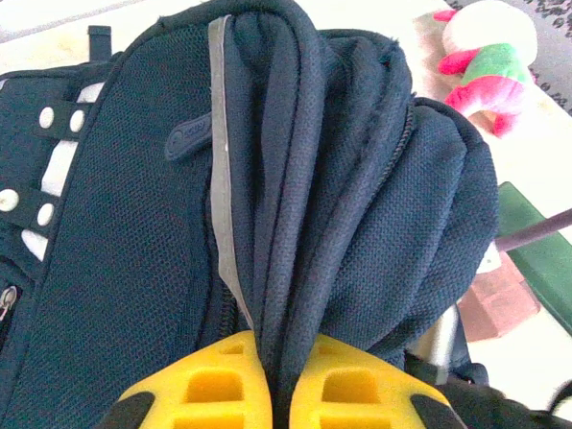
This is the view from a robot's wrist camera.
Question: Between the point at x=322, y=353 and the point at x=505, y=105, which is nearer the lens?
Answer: point at x=322, y=353

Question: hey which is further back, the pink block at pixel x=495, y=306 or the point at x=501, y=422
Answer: pink block at pixel x=495, y=306

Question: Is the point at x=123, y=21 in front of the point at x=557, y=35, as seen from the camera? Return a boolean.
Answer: true

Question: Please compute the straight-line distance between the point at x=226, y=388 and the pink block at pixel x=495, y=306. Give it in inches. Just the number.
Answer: 13.3

